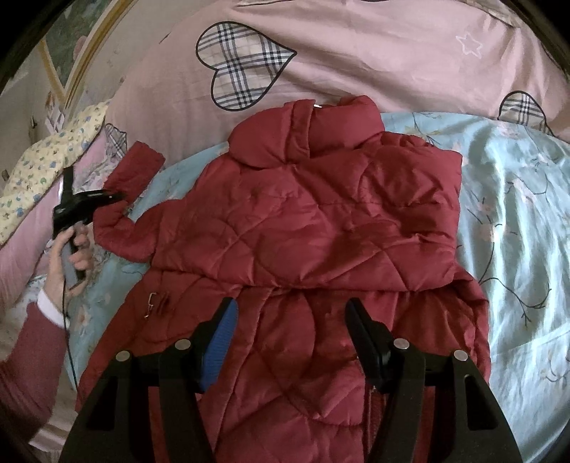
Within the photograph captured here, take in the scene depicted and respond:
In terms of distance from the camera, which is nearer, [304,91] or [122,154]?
[304,91]

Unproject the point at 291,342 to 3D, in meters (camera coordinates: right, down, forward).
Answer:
(0.002, 0.088, 0.182)

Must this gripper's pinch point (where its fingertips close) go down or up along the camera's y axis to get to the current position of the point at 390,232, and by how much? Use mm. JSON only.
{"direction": "up", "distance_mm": 47}

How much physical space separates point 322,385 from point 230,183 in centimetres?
27.4

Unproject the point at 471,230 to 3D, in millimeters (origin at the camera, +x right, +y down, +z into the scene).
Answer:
(210, -14, 188)

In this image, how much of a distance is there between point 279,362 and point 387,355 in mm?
131

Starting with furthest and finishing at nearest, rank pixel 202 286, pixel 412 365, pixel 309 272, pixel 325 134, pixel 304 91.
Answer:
1. pixel 304 91
2. pixel 325 134
3. pixel 202 286
4. pixel 309 272
5. pixel 412 365

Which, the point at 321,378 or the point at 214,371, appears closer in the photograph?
the point at 214,371

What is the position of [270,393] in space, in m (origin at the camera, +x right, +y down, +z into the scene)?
(-0.016, 0.128, 0.154)

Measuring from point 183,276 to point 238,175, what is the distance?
0.198m

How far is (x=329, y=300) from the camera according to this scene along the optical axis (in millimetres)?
192

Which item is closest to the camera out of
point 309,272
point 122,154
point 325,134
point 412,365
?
point 412,365

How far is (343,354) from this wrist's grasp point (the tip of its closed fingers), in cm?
7.2

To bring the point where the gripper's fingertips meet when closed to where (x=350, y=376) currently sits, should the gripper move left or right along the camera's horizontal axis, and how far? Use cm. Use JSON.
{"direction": "right", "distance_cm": 4.3}

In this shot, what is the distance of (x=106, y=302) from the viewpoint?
0.368 m

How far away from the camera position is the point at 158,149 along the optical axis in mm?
521

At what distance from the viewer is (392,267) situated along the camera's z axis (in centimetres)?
17.2

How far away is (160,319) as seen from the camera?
24.7cm

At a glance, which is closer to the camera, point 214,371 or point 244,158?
point 214,371

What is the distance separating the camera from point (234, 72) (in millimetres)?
321

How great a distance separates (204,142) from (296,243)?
423 mm

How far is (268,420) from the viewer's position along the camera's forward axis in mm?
134

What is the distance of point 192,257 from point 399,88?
1.414 feet

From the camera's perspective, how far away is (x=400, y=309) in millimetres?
163

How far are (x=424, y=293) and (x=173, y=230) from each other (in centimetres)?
36.6

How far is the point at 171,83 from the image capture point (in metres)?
0.348

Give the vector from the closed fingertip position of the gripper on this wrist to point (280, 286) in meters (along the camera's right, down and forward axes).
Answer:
(-0.010, 0.008, 0.094)
